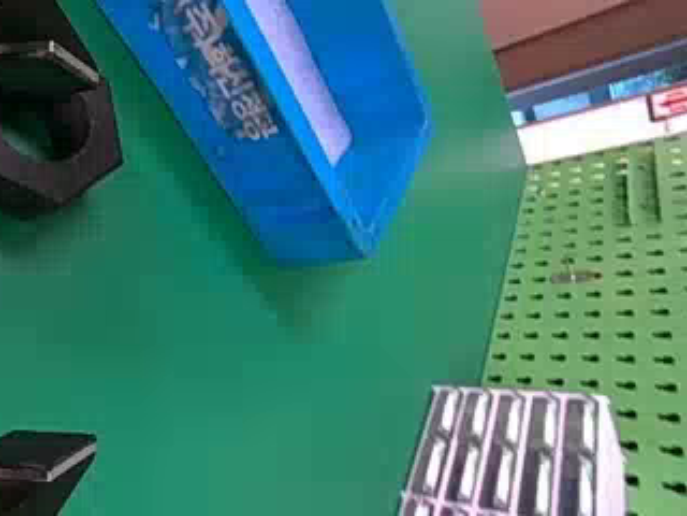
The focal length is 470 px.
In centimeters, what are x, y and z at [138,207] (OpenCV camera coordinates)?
(-14.9, -3.7, 32.9)

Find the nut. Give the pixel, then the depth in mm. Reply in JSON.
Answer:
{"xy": [26, 179], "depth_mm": 223}

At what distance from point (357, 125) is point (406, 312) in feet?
0.866

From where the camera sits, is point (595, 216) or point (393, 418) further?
point (595, 216)

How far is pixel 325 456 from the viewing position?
0.472 meters

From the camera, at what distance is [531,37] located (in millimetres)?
2329

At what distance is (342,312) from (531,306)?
545mm

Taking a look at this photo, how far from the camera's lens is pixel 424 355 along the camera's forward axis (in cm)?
67.8

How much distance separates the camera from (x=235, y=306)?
0.395 m

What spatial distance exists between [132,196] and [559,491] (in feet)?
1.701

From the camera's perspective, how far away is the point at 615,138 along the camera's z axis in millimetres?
1391

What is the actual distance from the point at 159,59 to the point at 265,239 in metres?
0.165

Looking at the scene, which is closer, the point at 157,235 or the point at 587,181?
the point at 157,235

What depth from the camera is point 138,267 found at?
323 mm

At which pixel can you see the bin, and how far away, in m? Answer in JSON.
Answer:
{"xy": [295, 203], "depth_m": 0.377}

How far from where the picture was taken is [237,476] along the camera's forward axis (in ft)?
1.235

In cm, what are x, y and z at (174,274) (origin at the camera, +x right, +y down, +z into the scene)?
(-12.9, 1.2, 34.8)

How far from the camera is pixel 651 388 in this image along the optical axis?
2.296ft

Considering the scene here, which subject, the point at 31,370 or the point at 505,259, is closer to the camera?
the point at 31,370
